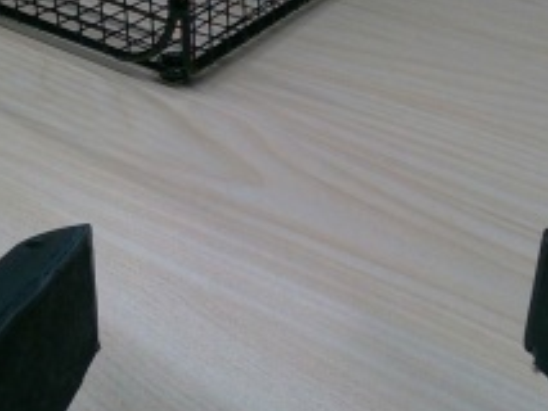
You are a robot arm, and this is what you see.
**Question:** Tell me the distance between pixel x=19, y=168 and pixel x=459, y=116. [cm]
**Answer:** The distance is about 17.5cm.

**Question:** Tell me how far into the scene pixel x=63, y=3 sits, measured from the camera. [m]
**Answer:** Around 0.291m.

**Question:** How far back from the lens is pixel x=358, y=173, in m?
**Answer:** Depth: 0.205m.

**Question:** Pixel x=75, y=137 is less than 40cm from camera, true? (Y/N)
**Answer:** Y.

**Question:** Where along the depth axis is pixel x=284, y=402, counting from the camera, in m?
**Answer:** Maybe 0.135m.

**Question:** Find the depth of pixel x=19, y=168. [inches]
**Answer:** 7.6in, roughly.

